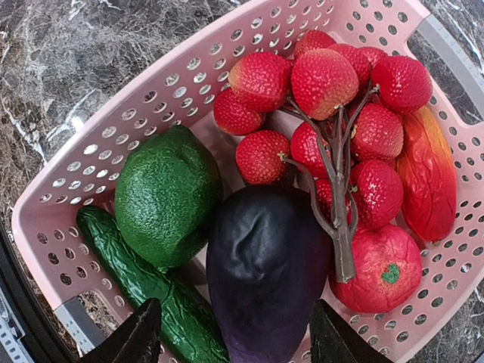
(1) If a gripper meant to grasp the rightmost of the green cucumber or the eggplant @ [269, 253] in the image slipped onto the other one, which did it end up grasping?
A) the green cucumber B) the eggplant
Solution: A
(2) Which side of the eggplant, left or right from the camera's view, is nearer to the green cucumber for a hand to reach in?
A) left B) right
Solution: A
